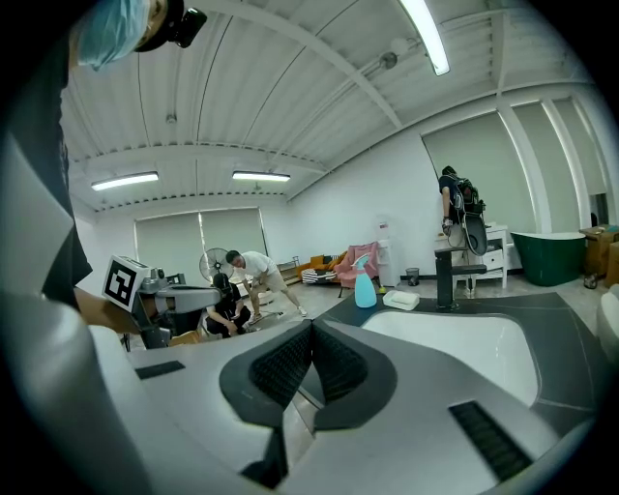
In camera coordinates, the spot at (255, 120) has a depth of 5 feet.
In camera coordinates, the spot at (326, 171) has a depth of 11 feet.
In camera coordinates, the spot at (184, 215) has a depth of 10 feet.
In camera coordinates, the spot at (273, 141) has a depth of 7 feet.
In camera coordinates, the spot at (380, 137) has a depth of 7 feet.
